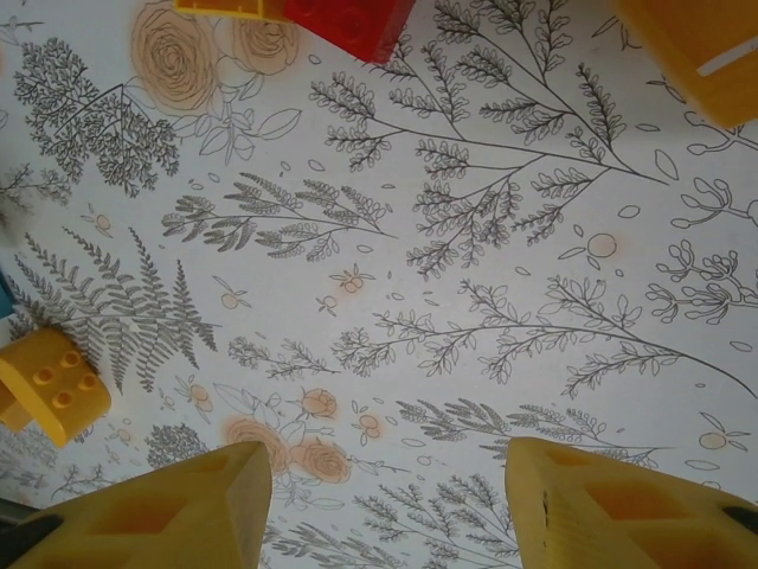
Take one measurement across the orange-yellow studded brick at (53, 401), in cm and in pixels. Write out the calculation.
Actual size ~ 6.2 cm
Endpoints: (8, 345), (79, 434)
Apparent size = sqrt((79 - 8)**2 + (434 - 345)**2) = 114 px
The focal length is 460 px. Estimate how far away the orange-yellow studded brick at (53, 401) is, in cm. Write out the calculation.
Distance = focal length * actual size / apparent size = 460 * 6.2 / 114 = 25.0 cm
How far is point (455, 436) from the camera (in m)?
0.21
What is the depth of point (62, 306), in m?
0.26
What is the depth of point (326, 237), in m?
0.19
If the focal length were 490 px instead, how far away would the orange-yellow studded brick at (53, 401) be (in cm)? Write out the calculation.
Distance = focal length * actual size / apparent size = 490 * 6.2 / 114 = 26.6 cm
